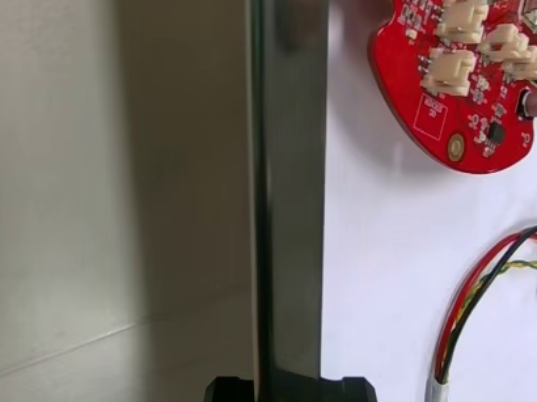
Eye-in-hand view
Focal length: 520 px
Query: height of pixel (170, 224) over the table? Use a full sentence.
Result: Measured up from the table, pixel (170, 224) is at 0.0cm.
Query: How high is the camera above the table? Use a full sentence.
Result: The lens's height over the table is 10.0cm.
